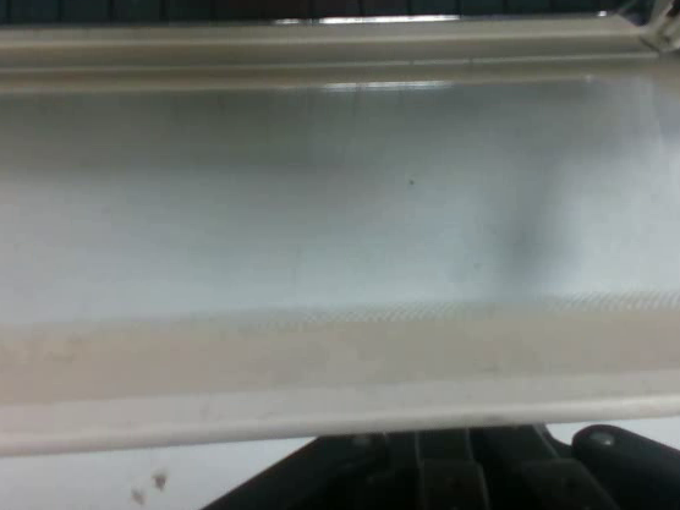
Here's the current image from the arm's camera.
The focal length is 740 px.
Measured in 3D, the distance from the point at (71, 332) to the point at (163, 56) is one hundred forty-eight millimetres.
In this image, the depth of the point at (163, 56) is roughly three hundred eighty-six millimetres.
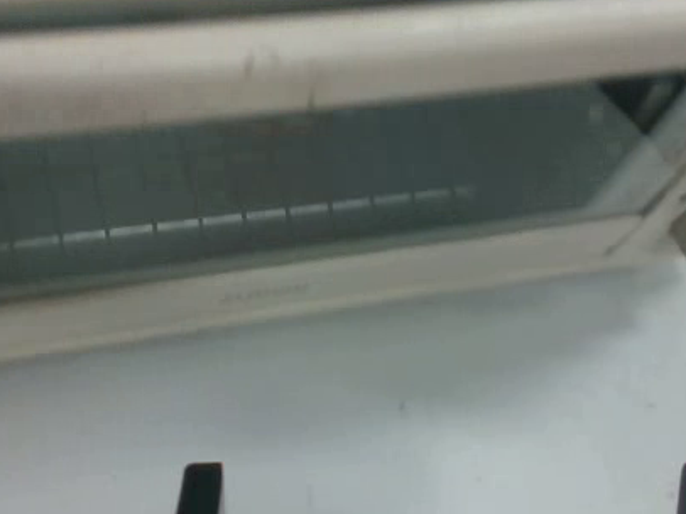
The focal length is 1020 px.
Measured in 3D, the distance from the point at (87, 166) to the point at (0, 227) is forty-five millimetres.
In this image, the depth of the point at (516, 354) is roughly five hundred seventy-eight millimetres.
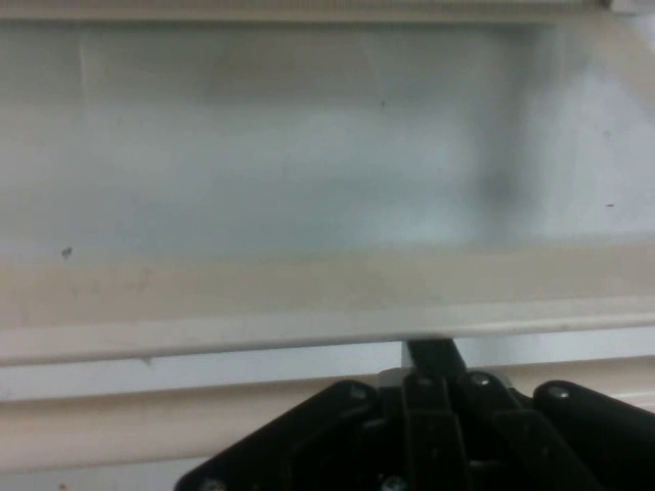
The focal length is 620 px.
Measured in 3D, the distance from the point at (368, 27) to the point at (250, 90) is ninety-two millimetres.
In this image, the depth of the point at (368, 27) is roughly four hundred six millimetres.
